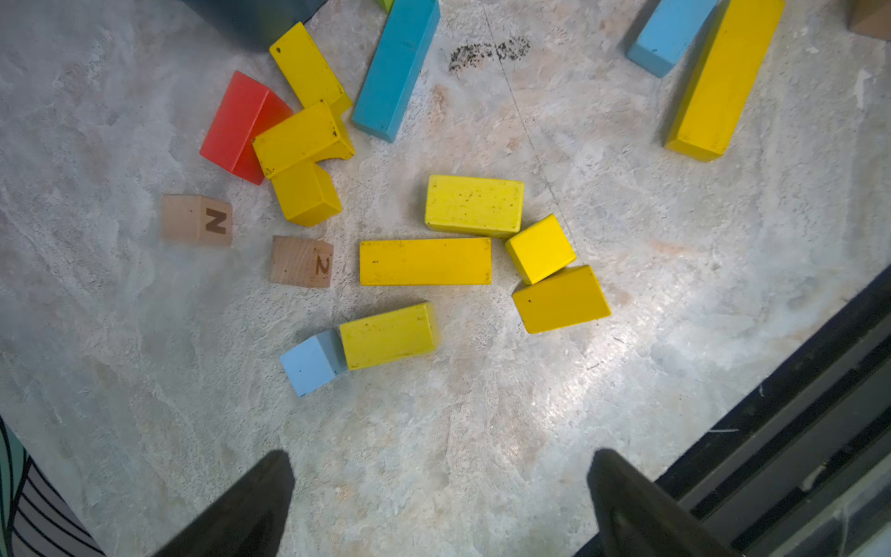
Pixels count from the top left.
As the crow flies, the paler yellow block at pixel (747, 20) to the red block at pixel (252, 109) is 31 cm.
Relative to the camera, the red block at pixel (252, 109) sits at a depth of 21 cm.
